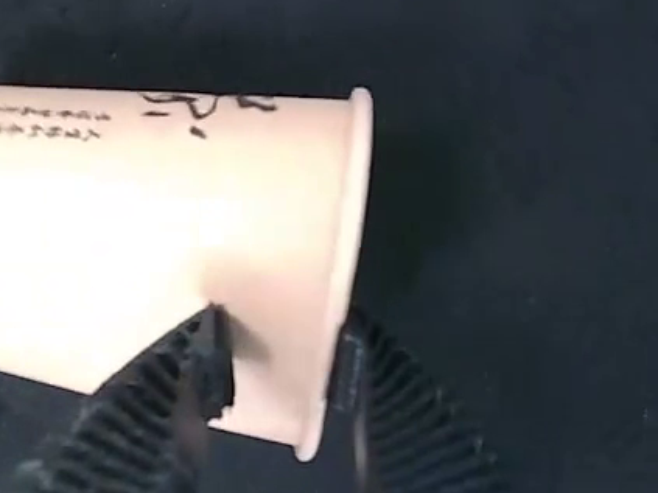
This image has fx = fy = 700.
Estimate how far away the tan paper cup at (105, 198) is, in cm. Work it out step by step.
Physical size ~ 6.1 cm
Edge pixels: (65, 387), (128, 92)
Size in pixels = sqrt((128 - 65)**2 + (387 - 92)**2) = 302 px
Depth = focal length * physical size / size in pixels = 700 * 6.1 / 302 = 14.1 cm
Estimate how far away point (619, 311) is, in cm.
19.0
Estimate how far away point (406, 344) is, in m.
0.187
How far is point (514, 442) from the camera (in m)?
0.200
